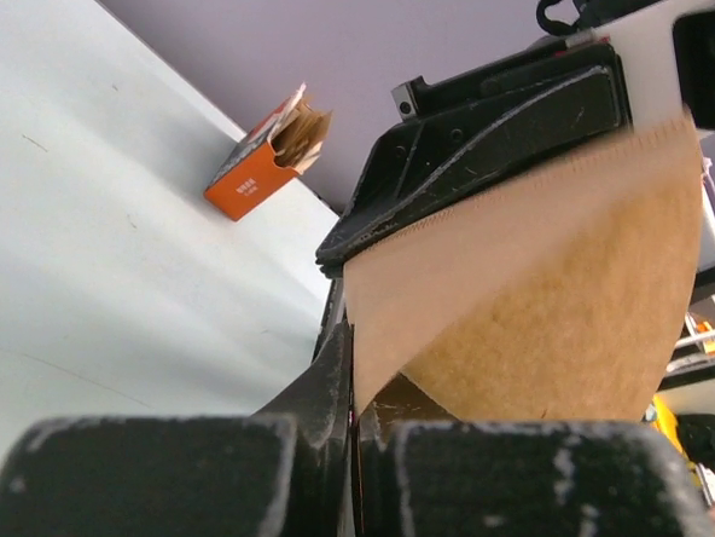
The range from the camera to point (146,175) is 0.554 m.
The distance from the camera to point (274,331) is 0.600 m.
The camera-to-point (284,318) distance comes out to 0.622 m.
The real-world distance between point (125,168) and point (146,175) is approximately 0.025 m.
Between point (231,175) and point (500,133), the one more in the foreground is point (500,133).
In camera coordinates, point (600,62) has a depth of 0.173 m.
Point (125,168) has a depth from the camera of 0.535 m.
